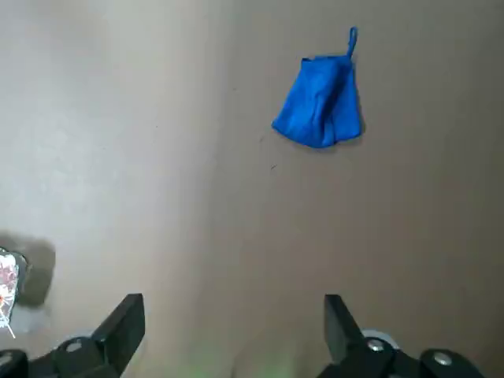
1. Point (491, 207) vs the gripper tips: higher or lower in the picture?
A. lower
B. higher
B
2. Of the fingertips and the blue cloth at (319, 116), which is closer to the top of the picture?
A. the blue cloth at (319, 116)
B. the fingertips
A
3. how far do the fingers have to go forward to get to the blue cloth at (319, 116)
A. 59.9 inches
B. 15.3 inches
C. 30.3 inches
B
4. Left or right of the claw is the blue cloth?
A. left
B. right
B
